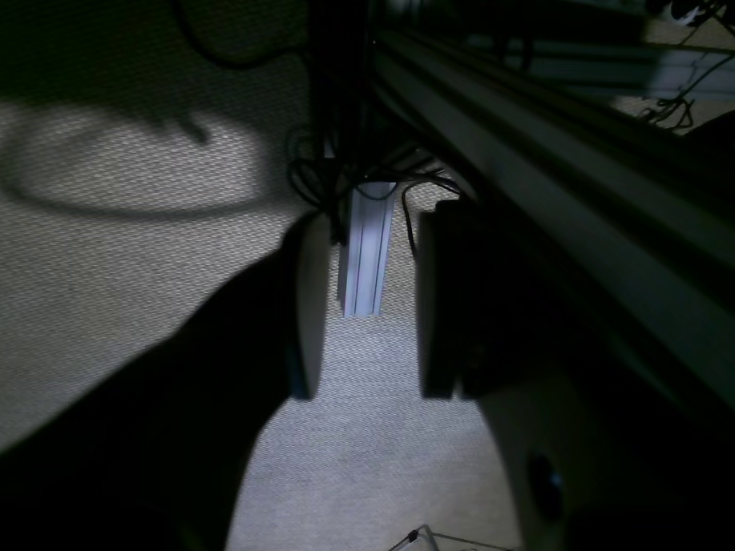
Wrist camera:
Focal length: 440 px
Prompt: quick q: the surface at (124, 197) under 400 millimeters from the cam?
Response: No

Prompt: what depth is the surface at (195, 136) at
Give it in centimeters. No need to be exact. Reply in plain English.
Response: The surface at (195, 136) appears at a camera distance of 49 centimeters.

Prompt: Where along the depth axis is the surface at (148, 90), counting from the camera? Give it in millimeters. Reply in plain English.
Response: The distance between the lens and the surface at (148, 90) is 458 millimeters.

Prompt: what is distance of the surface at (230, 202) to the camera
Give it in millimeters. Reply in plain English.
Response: From where the picture was taken, the surface at (230, 202) is about 536 millimeters away.

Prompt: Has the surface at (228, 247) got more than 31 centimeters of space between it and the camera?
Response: Yes

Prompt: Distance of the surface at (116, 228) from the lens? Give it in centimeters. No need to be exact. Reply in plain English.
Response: The surface at (116, 228) appears at a camera distance of 54 centimeters.

